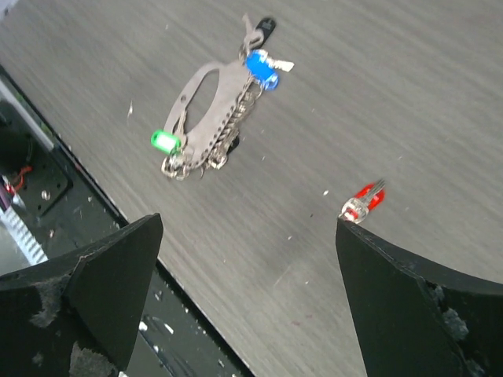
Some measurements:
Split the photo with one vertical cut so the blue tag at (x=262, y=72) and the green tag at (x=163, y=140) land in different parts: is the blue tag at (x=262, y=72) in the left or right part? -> right
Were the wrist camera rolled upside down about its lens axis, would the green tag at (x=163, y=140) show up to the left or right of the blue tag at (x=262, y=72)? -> right
